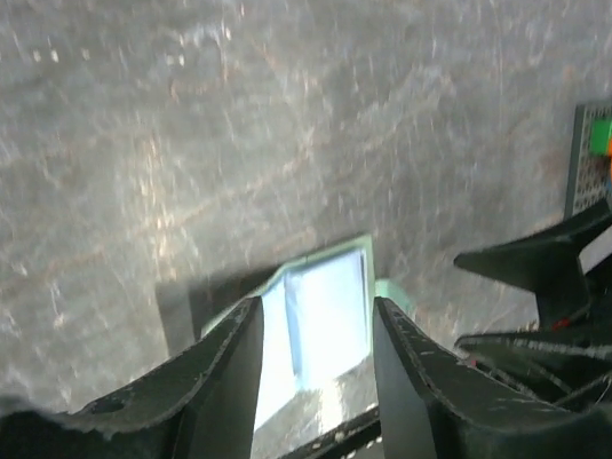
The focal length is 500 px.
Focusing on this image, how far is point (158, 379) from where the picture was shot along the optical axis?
85mm

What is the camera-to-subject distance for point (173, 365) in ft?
0.303

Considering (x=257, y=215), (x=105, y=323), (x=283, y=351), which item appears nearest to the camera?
(x=105, y=323)

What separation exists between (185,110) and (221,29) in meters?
0.048

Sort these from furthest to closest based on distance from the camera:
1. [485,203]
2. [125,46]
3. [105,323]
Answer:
[485,203]
[105,323]
[125,46]

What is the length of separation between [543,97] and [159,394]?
1.563ft

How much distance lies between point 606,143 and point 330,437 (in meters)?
0.398

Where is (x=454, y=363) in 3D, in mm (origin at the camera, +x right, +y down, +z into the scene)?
(28, 25, 91)

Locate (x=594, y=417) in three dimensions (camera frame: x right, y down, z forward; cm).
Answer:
(2.1, 1.4, 3.5)

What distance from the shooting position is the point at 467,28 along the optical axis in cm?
38.0

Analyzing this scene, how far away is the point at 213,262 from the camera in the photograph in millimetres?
304

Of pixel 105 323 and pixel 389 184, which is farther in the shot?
pixel 389 184

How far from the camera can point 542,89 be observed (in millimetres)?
453

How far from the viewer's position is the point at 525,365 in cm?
32.6

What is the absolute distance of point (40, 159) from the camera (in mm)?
241

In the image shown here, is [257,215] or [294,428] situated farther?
[294,428]

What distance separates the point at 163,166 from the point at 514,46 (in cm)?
31.5

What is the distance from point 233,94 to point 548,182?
0.355 m

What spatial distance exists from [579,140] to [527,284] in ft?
0.656

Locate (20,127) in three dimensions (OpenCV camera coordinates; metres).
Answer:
(-0.132, -0.047, 0.233)

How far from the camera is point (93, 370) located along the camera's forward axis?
0.278m

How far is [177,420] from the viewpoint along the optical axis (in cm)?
6.3
